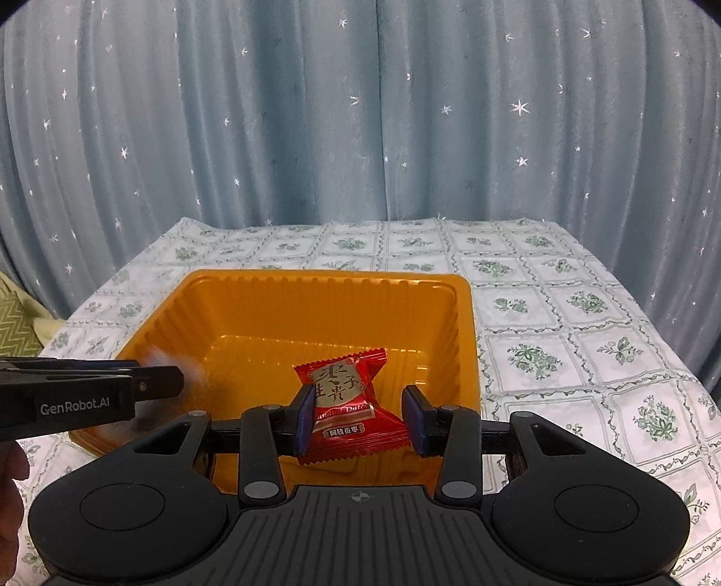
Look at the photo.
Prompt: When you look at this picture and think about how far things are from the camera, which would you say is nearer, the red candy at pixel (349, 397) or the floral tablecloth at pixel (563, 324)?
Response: Between the floral tablecloth at pixel (563, 324) and the red candy at pixel (349, 397), the nearer to the camera turns out to be the red candy.

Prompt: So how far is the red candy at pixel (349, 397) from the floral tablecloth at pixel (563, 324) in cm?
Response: A string stretched from the red candy at pixel (349, 397) to the floral tablecloth at pixel (563, 324) would measure 28.0 centimeters.

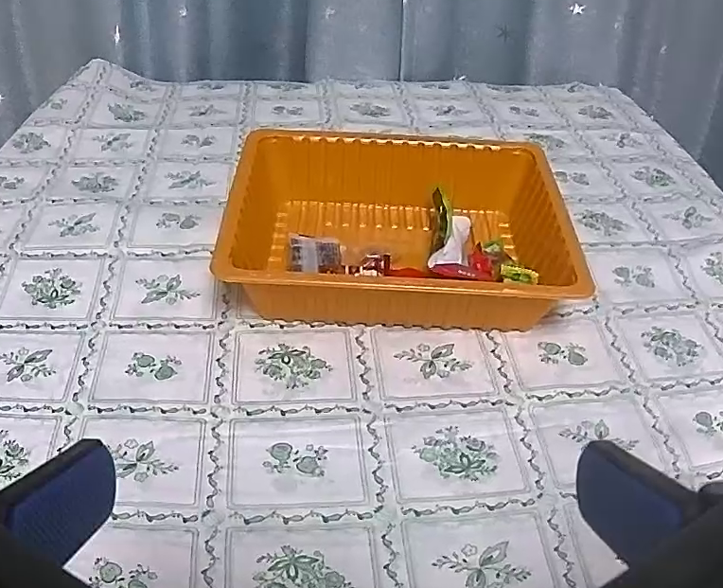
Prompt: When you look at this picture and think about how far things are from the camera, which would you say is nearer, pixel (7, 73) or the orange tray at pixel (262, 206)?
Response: Between the orange tray at pixel (262, 206) and pixel (7, 73), the nearer to the camera turns out to be the orange tray at pixel (262, 206).

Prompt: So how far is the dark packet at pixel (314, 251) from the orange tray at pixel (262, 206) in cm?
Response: A string stretched from the dark packet at pixel (314, 251) to the orange tray at pixel (262, 206) would measure 6.9 centimeters.

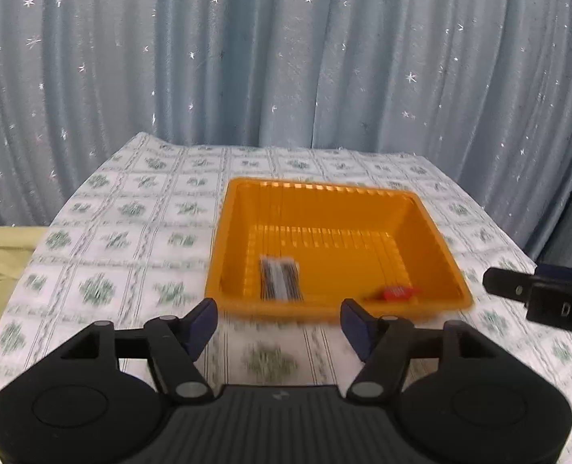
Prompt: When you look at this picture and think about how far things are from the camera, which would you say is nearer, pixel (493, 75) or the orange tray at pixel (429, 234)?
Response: Between the orange tray at pixel (429, 234) and pixel (493, 75), the nearer to the camera turns out to be the orange tray at pixel (429, 234).

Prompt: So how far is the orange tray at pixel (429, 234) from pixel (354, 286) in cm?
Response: A string stretched from the orange tray at pixel (429, 234) to pixel (354, 286) would measure 12.0 centimeters.

